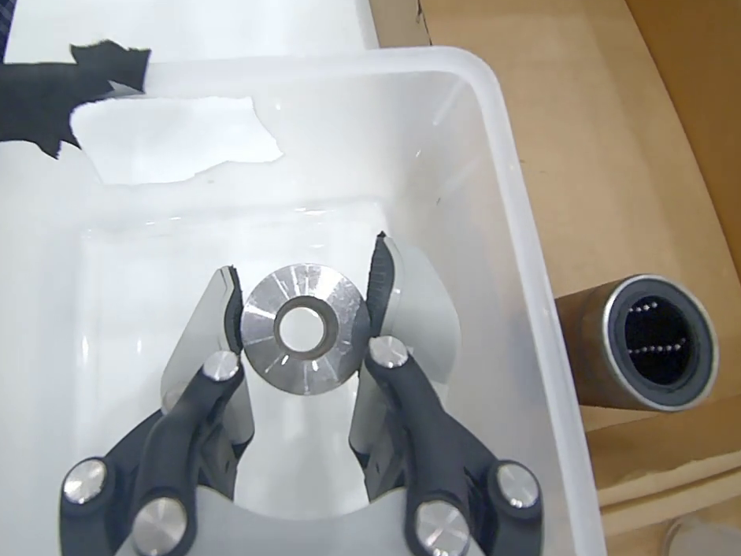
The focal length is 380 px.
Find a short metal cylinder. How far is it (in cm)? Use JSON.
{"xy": [640, 340], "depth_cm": 14.8}
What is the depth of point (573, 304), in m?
0.15
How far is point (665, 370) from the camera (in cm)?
13.6
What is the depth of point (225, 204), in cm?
20.4
